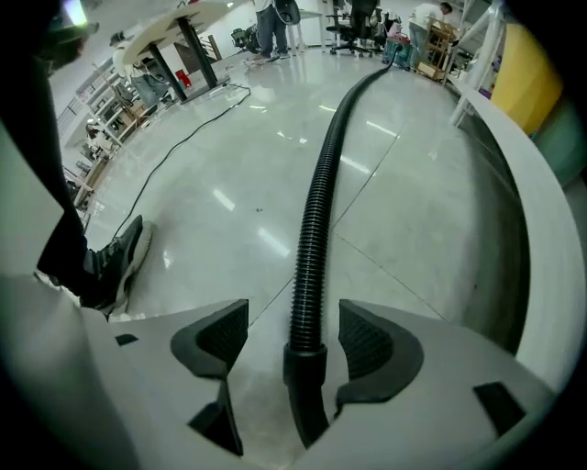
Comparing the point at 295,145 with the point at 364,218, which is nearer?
the point at 364,218

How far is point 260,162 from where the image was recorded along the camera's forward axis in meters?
0.266

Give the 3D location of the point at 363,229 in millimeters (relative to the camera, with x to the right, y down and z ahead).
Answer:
(106, -6, 191)

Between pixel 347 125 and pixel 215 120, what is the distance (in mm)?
484

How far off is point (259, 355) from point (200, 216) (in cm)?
25.0

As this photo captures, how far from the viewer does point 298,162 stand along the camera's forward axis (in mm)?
252

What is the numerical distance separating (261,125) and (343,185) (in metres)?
0.302

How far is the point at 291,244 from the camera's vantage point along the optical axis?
0.194 metres

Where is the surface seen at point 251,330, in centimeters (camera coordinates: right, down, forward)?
(-5.2, 12.6, 15.6)

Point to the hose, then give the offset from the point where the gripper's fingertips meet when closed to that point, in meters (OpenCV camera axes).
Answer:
(317, 211), offset (0.043, -0.082, 0.080)

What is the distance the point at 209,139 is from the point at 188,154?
81 mm

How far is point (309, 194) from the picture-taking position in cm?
20.2

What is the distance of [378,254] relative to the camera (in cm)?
17.4

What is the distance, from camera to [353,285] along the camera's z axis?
16.5cm

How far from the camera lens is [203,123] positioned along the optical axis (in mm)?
430

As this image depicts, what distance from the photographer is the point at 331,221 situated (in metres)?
0.200

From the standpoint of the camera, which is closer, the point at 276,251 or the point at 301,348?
the point at 301,348

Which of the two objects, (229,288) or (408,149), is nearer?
(229,288)
